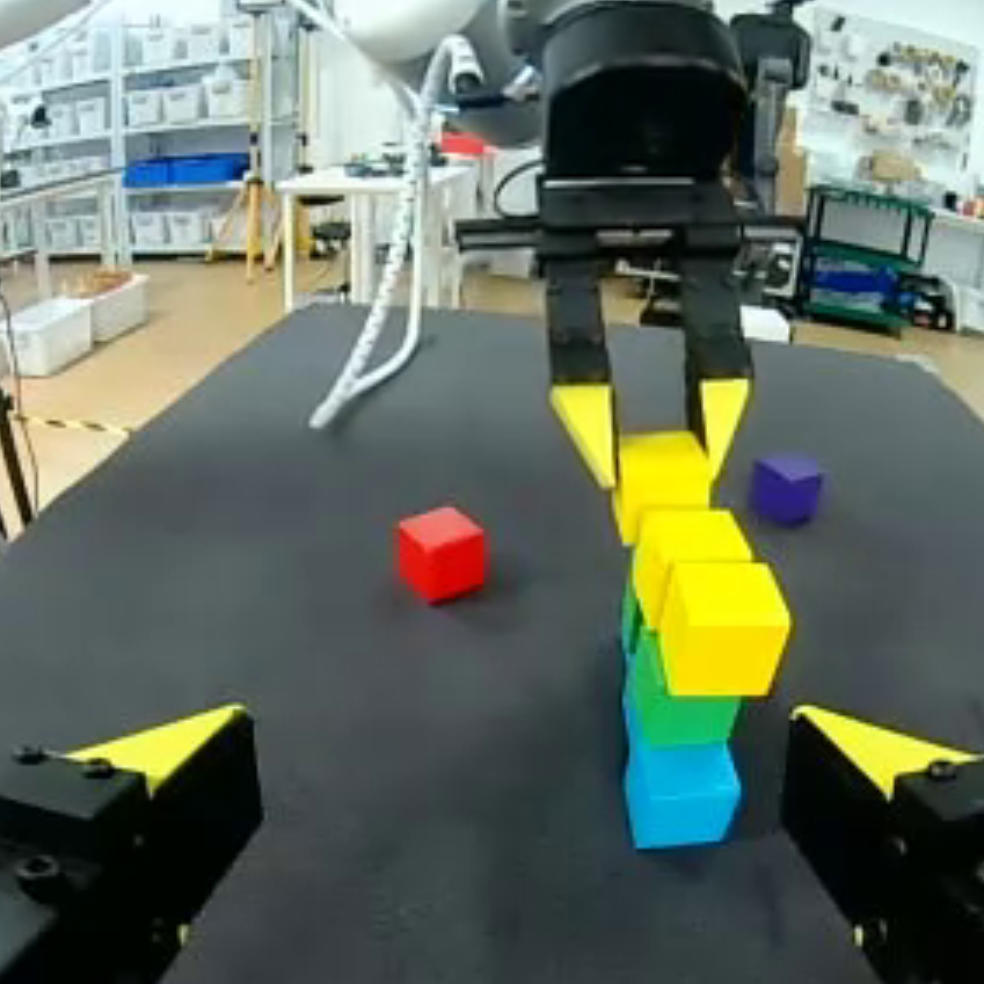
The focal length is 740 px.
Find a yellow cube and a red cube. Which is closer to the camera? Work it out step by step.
Yellow cube: pixel (721, 634), depth ~ 19.5 cm
Red cube: pixel (436, 547), depth ~ 32.0 cm
Compare the depths: 19.5 < 32.0
Closer to the camera: yellow cube
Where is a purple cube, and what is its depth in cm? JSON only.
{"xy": [784, 485], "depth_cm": 40.6}
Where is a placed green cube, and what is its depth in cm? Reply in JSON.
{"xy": [676, 721], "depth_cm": 21.6}
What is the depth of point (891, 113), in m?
3.854
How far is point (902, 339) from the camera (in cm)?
371.9
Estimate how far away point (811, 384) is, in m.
0.632
